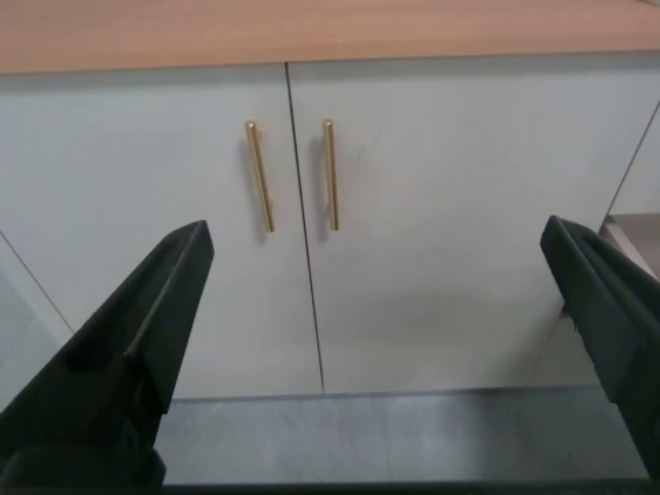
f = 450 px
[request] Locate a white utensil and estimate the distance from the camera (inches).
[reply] not in this picture
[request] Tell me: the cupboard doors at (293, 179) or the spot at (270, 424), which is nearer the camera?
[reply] cupboard doors at (293, 179)
